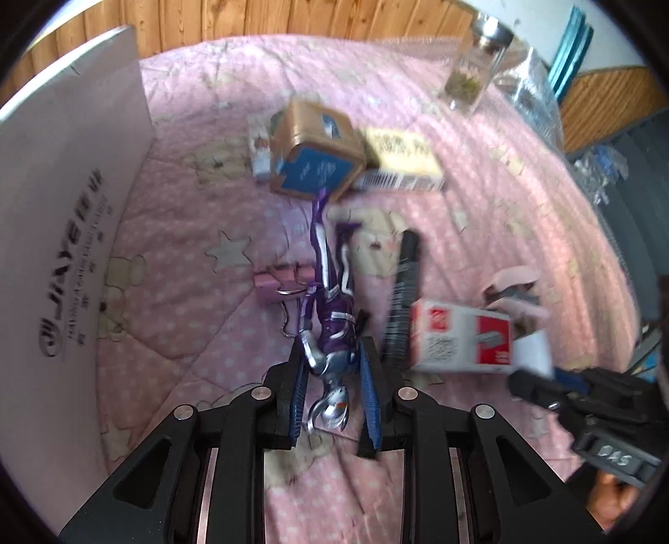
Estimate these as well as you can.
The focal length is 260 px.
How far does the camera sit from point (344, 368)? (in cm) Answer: 10.1 cm.
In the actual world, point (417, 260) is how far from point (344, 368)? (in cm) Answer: 8.2 cm.
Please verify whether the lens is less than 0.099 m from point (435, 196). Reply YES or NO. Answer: NO.
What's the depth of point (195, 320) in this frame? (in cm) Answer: 12.0 cm.
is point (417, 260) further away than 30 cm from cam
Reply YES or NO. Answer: NO.
